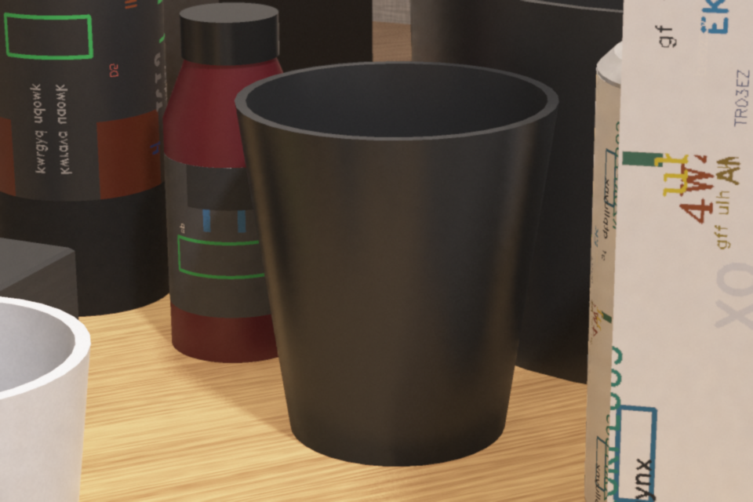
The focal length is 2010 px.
Measured in 3D, the distance from the bottle @ <216, 187> to the spot at pixel <401, 50> is 351.1 centimetres.
The depth of the cup @ <397, 248> is 52.1 centimetres.
The actual distance between the spot at pixel <502, 286> and the spot at pixel <304, 401> is close to 6.4 centimetres.
The bottle @ <216, 187> has a depth from the camera of 60.6 centimetres.
The depth of the spot at pixel <304, 401> is 55.5 centimetres.
The segment joining the cup @ <397, 248> and the spot at pixel <449, 371> has a length of 4.1 centimetres.
Relative to the camera, the spot at pixel <502, 286> sits at a depth of 53.9 centimetres.
